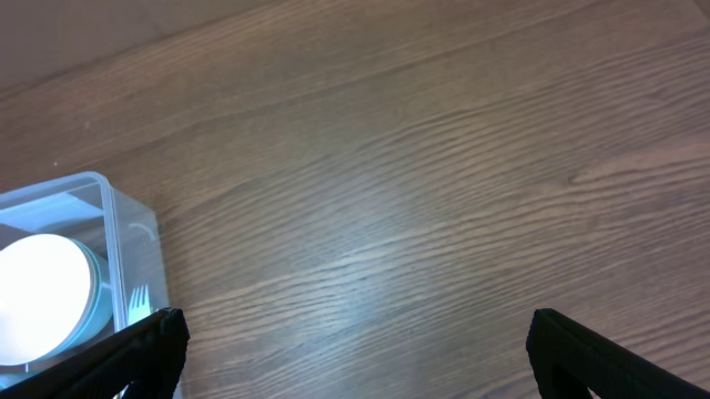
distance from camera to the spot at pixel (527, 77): 44 cm
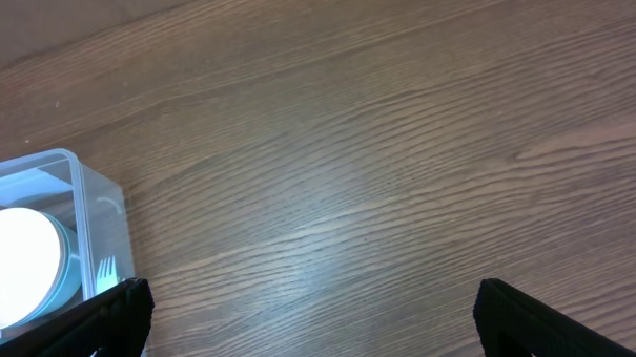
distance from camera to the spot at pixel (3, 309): 32 cm
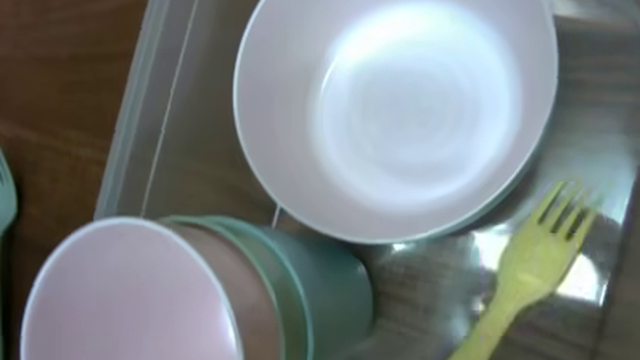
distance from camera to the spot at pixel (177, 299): 14 cm
